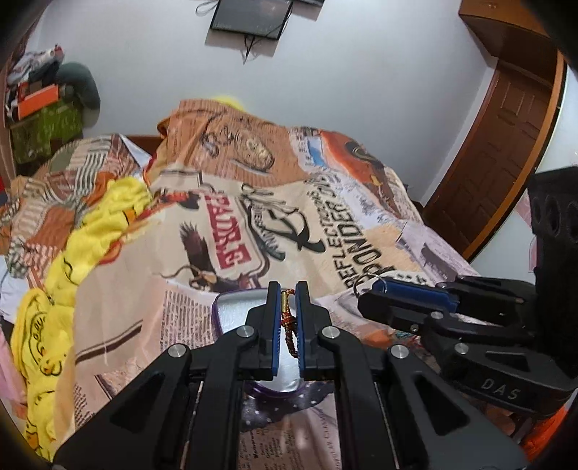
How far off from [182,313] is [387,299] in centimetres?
16.7

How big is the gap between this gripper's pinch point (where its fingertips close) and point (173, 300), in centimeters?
11.7

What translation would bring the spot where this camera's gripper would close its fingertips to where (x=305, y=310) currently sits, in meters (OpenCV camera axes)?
(0.007, -0.001, -0.038)

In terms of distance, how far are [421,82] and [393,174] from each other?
1.232m

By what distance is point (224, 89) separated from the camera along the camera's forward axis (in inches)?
43.24

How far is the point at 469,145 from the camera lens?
1476 millimetres

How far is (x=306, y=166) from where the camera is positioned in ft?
2.147

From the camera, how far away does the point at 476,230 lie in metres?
1.436

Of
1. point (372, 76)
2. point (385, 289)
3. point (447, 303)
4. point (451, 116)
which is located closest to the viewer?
point (447, 303)

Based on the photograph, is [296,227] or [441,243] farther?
[441,243]

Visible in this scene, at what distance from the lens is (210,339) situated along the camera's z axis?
172 millimetres

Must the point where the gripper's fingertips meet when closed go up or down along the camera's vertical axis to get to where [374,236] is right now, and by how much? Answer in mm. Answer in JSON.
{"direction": "up", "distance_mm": 29}

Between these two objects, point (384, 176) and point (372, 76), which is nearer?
point (384, 176)

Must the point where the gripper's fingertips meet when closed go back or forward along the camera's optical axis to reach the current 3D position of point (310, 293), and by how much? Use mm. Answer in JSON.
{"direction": "forward", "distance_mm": 121}

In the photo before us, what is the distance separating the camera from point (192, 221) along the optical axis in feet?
0.822

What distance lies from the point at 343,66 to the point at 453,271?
1.375 metres

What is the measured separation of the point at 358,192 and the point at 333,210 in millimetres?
105

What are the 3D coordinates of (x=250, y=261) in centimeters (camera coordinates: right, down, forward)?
(-4.5, 3.3, 25.3)

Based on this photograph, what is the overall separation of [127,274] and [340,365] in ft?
0.725

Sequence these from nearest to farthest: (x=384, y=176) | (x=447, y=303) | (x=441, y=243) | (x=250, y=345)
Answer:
(x=250, y=345) → (x=447, y=303) → (x=441, y=243) → (x=384, y=176)

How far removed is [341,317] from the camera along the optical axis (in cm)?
22.1

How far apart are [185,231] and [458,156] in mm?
2377

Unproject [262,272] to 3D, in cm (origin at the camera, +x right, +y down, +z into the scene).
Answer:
(-3.2, 4.5, 25.1)

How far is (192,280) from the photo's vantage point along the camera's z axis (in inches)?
7.94

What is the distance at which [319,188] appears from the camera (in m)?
0.422

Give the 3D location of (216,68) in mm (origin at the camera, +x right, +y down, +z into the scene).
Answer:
(-429, -968, 988)

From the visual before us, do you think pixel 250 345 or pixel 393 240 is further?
pixel 393 240
